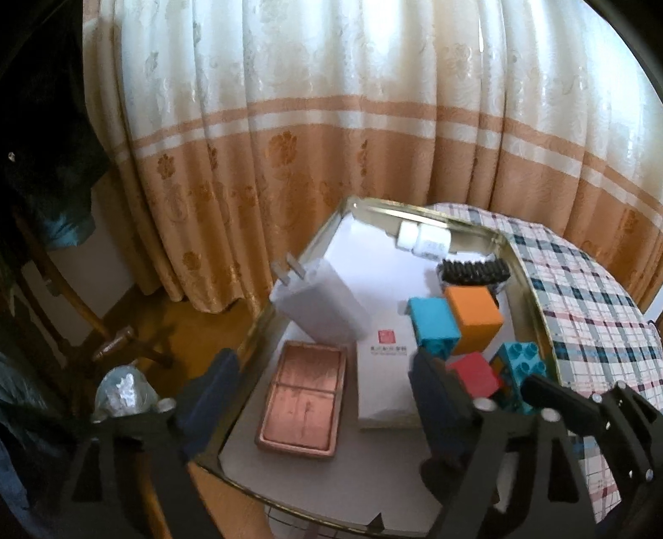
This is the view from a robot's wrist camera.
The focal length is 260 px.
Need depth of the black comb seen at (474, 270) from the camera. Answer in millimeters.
Roughly 196 millimeters.
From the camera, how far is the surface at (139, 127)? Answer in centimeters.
Roughly 51.5 centimeters.
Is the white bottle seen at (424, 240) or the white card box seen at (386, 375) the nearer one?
The white card box.
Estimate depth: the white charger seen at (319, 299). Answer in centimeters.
Roughly 13.7 centimeters.
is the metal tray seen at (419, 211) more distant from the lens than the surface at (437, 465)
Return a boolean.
True
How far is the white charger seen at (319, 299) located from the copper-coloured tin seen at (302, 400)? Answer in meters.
Roughly 0.057 meters.
